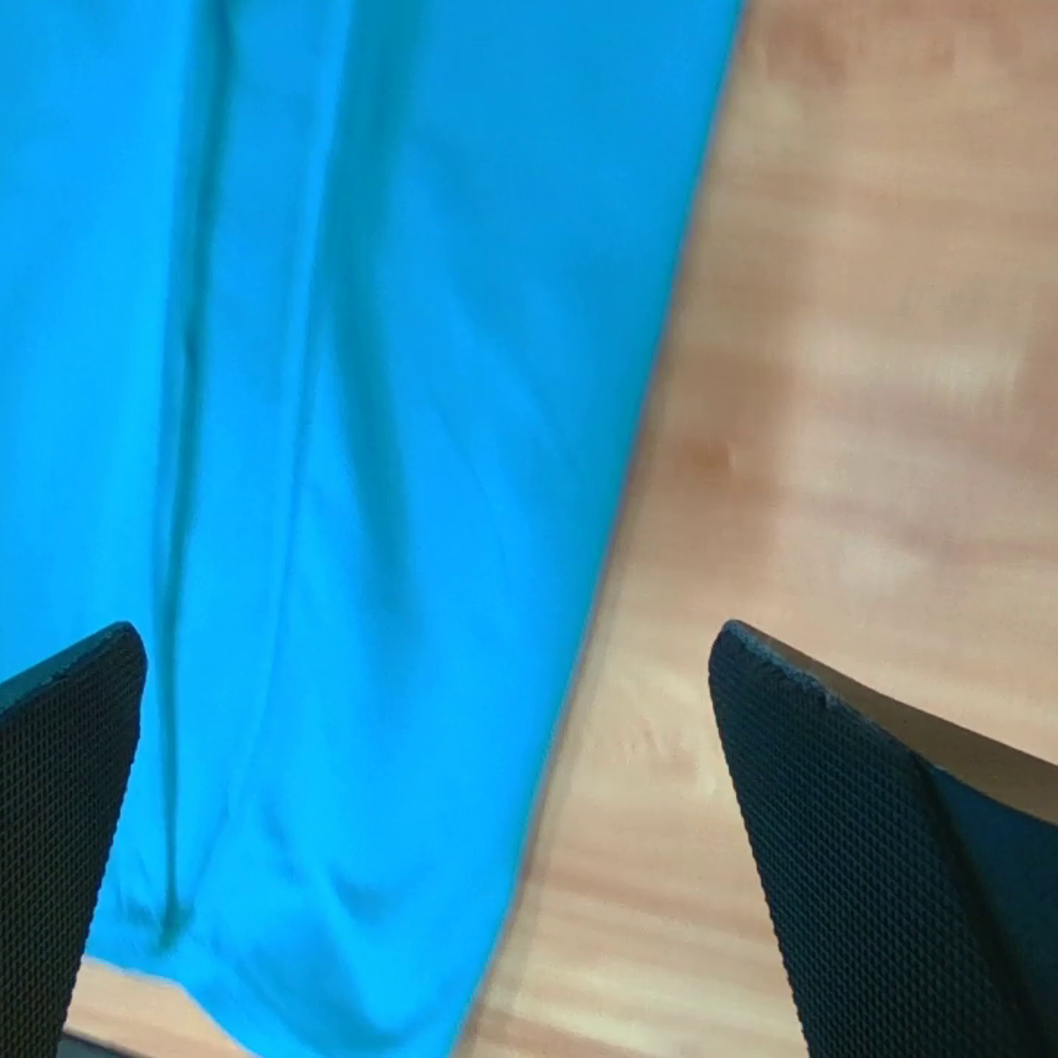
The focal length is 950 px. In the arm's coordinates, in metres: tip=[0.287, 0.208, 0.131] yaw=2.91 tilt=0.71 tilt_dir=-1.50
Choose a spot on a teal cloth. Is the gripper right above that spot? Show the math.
Teal cloth: pixel (301, 237)
Spot straight below the gripper: (547, 502)
Error right in the image ~ -0.070 m
Error up in the image ~ 0.073 m
Image right, in the arm's axes = (cos(yaw), sin(yaw)) = (cos(2.91), sin(2.91)) = (-0.973, 0.230)
Image up, in the arm's axes = (-sin(yaw), cos(yaw)) = (-0.230, -0.973)
Move = error right * image right + error up * image up = -0.070 * (-0.973, 0.230) + 0.073 * (-0.230, -0.973) = (0.051, -0.087) m
New position = tip + move = (0.287, 0.208) + (0.051, -0.087) = (0.338, 0.121) m
Length of the move = sqrt(0.051**2 + (-0.087)**2) = 0.101 m
Lined up (within 0.02 m)? 0.101 >= 0.02, so no
